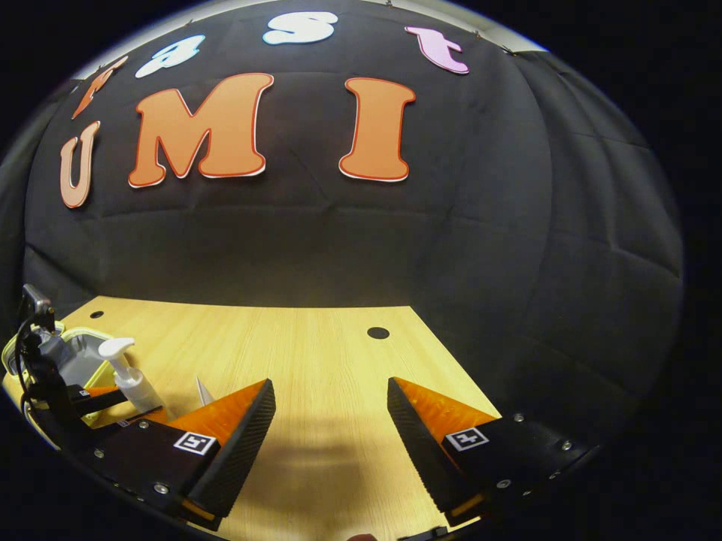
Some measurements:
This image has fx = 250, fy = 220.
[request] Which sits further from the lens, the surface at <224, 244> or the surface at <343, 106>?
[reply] surface at <224, 244>
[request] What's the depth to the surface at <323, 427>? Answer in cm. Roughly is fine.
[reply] 28
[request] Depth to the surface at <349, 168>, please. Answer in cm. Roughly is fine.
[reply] 49
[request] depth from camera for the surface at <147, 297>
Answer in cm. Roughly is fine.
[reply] 52
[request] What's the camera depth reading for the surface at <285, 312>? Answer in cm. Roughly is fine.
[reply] 61
